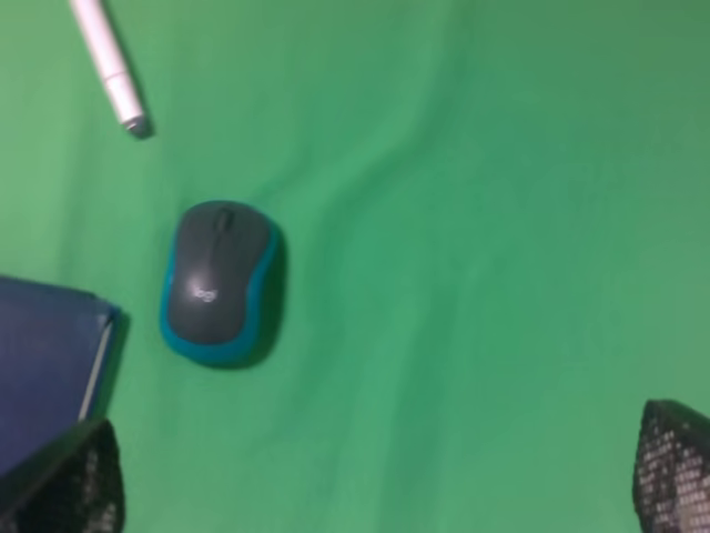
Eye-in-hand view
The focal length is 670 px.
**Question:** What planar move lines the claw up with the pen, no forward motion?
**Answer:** Left: 162 mm; up: 46 mm.

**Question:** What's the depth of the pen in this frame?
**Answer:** 446 mm.

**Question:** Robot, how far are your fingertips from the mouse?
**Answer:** 278 mm.

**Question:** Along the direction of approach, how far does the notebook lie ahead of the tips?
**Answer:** 249 mm.

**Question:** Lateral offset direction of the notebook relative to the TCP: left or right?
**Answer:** Left.

